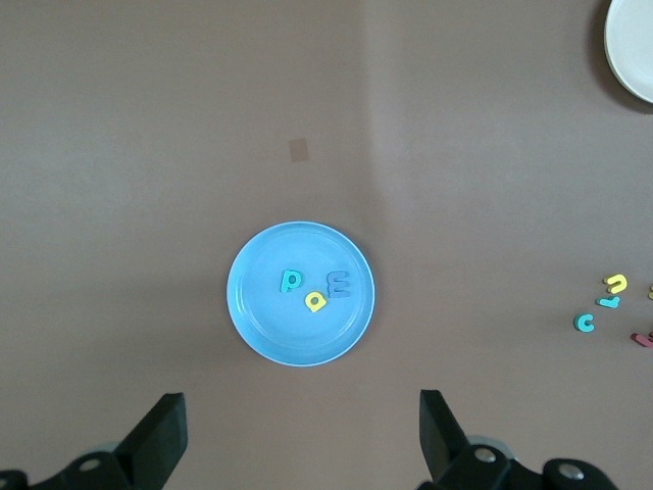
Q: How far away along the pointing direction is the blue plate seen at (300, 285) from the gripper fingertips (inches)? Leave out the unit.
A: 15.0
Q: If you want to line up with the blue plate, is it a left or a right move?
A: left
